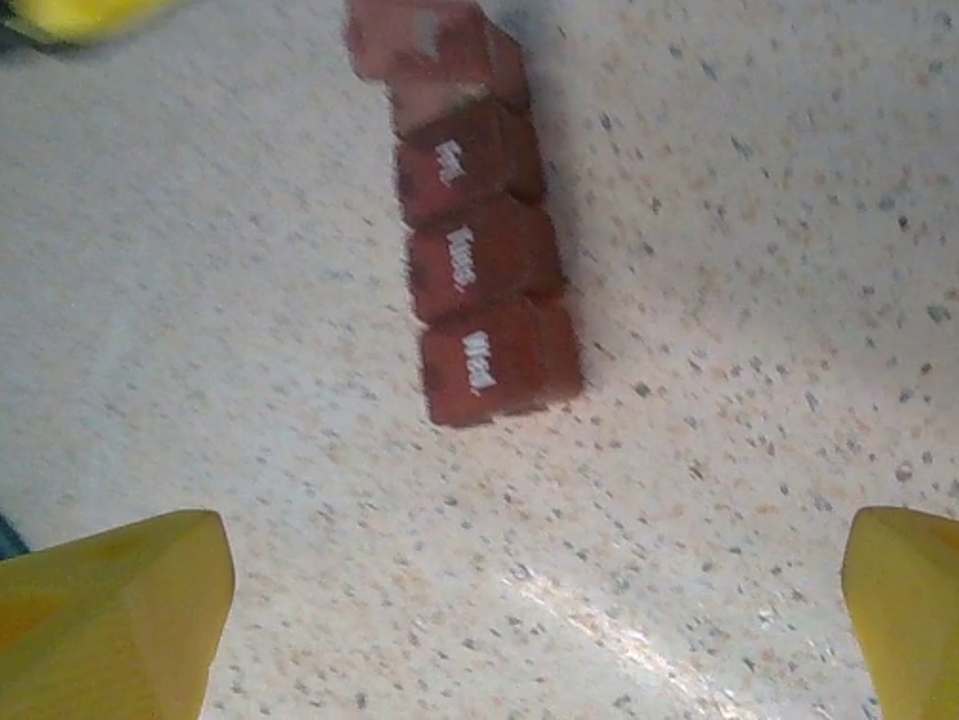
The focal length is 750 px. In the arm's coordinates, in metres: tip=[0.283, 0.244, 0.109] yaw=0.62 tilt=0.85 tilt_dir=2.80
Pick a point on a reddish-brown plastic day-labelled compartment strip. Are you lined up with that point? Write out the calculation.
Reddish-brown plastic day-labelled compartment strip: at (507, 358)
Going straight down, the gripper lands at: (765, 491)
Offset right in the image ~ -0.056 m
Offset up in the image ~ 0.032 m
Image right, in the arm's axes = (cos(yaw), sin(yaw)) = (cos(0.62), sin(0.62)) = (0.814, 0.581)
Image up, in the arm's axes = (-sin(yaw), cos(yaw)) = (-0.581, 0.814)
Move = offset right * image right + offset up * image up = -0.056 * (0.814, 0.581) + 0.032 * (-0.581, 0.814) = (-0.064, -0.006) m
Goal = tip + move = (0.283, 0.244) + (-0.064, -0.006) = (0.219, 0.238) m
Distance to move = sqrt((-0.064)**2 + (-0.006)**2) = 0.064 m
Lined up (within 0.02 m)? 0.064 >= 0.02, so no
